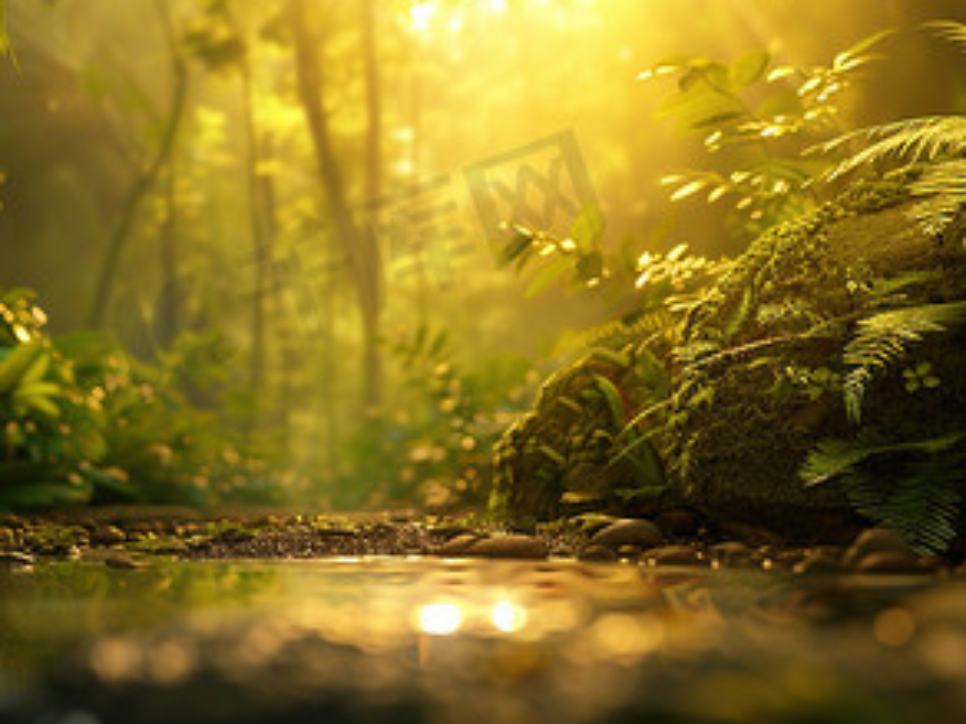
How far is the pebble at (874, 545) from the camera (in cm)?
253.1
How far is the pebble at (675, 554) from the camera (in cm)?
308.6
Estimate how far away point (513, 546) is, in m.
3.314
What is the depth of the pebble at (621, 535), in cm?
346.7
